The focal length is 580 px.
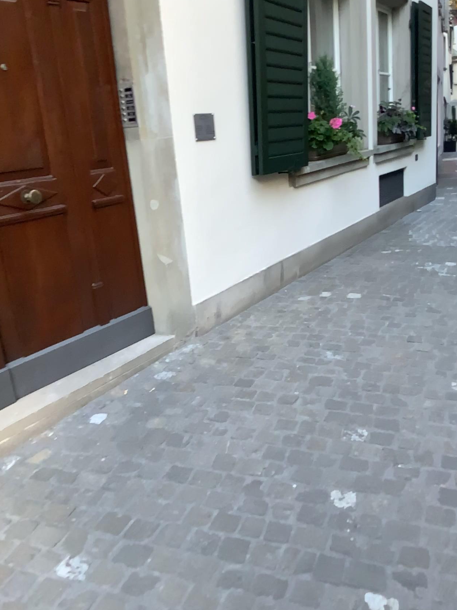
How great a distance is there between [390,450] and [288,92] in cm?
275

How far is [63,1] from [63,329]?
1.52 meters

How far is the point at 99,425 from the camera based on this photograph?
8.44 ft

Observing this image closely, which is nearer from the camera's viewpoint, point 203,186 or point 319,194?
point 203,186

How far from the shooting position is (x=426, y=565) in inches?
66.5

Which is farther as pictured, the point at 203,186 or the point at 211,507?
the point at 203,186

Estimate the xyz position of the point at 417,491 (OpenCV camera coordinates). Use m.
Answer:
(0.65, 0.64, 2.01)

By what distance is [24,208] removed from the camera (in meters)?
2.60

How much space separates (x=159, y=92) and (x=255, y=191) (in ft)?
3.76

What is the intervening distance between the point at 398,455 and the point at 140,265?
5.66 ft

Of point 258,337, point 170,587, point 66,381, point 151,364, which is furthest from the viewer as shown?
point 258,337

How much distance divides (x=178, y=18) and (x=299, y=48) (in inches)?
49.9

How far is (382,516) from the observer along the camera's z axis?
1.90m

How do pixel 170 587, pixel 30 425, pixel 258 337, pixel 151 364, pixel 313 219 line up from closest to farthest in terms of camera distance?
1. pixel 170 587
2. pixel 30 425
3. pixel 151 364
4. pixel 258 337
5. pixel 313 219

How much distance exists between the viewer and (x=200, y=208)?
3.47 metres

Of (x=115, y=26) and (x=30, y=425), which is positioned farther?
(x=115, y=26)

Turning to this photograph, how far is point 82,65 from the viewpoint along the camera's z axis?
2.83m

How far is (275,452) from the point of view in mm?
2282

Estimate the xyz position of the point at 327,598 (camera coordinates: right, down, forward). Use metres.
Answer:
(0.27, 0.81, 1.60)

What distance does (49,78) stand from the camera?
2.66 metres

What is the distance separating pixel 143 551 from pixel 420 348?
197cm

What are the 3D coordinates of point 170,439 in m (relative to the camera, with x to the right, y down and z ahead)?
(-0.24, 0.56, 2.43)

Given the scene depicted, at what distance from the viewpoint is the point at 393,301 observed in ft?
13.0
